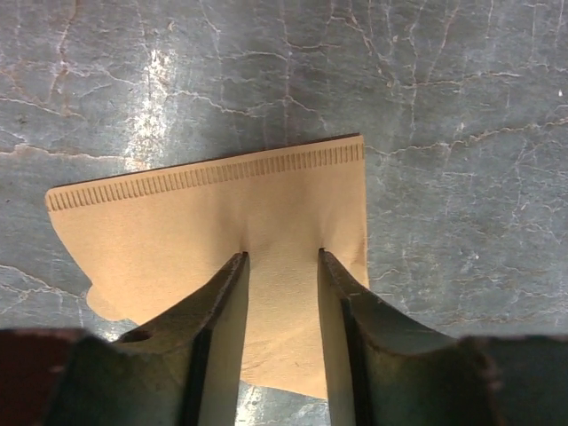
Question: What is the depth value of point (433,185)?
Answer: 5.9 inches.

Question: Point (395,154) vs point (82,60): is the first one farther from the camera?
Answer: Yes

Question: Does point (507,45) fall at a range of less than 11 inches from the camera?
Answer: Yes

